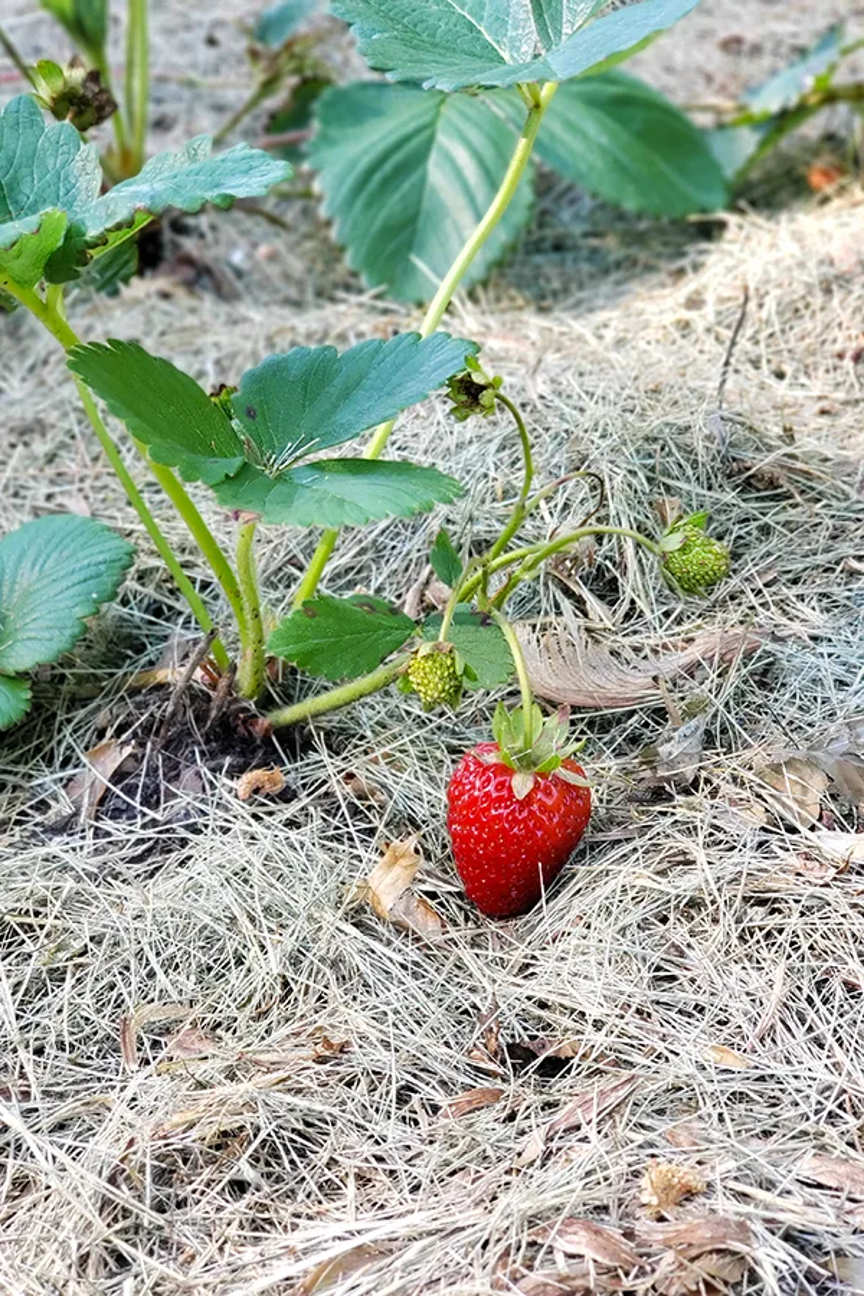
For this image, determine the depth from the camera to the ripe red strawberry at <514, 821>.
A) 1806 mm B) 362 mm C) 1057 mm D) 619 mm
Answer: B)
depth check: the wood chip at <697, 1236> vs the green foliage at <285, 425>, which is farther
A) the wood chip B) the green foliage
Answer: B)
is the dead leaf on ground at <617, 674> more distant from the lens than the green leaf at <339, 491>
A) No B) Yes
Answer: B)
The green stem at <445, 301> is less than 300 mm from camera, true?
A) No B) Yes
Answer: A)
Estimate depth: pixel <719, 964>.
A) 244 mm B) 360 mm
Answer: B)
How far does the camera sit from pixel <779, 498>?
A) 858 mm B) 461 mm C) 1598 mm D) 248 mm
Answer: B)
